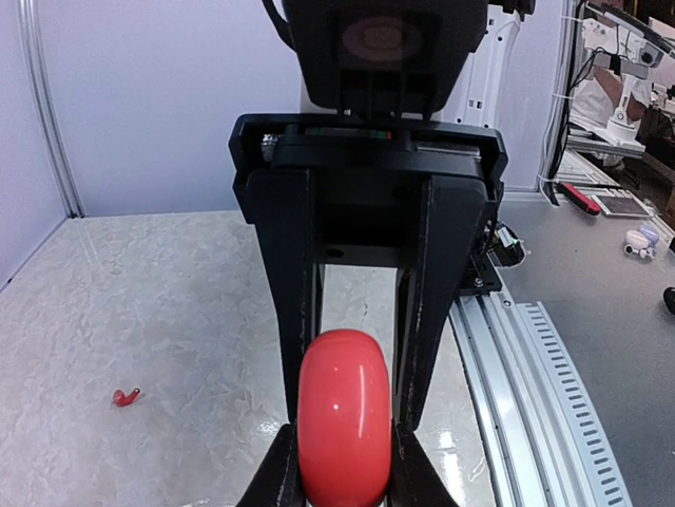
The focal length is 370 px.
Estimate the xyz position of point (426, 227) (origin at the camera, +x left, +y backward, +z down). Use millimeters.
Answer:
(-26, -107, -8)

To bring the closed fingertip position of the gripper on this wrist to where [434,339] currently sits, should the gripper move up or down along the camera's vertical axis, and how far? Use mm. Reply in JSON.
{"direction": "up", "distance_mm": 26}

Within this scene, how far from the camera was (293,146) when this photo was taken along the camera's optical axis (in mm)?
120

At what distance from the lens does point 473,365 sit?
0.359 metres

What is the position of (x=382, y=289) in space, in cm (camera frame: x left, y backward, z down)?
(-5.5, -46.4, 4.5)

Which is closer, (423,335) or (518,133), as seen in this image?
(423,335)

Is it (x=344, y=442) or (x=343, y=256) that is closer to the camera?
(x=344, y=442)

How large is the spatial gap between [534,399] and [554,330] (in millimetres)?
112

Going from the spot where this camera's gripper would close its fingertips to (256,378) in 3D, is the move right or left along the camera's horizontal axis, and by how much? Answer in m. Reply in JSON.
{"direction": "left", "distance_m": 0.083}

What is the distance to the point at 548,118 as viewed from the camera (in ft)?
1.999

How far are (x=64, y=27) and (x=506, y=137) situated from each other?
0.891 metres

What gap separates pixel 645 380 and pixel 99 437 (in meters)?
0.590

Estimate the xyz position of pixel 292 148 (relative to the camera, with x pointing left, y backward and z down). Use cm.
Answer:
(1.5, -12.0, -3.5)

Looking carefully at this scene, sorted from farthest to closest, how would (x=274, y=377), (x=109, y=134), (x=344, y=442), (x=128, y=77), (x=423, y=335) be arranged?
(x=109, y=134), (x=128, y=77), (x=274, y=377), (x=423, y=335), (x=344, y=442)

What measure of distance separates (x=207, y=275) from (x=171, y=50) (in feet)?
1.341

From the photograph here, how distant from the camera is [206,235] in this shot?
57.6 centimetres

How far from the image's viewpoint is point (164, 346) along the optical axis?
0.384 metres

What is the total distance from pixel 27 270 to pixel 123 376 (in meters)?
0.369

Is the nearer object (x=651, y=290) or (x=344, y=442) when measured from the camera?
(x=344, y=442)

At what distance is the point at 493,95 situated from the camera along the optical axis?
37.6 cm

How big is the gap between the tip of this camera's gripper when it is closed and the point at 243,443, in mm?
246

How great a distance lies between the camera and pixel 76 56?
52.6cm

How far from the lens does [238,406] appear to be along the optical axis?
32.7 cm

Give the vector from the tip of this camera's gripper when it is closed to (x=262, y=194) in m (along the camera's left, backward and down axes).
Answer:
(0.025, -0.020, -0.069)

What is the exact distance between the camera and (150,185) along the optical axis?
2.276 ft

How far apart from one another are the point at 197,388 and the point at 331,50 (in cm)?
35.5

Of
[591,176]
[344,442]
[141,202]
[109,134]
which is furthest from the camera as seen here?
[591,176]
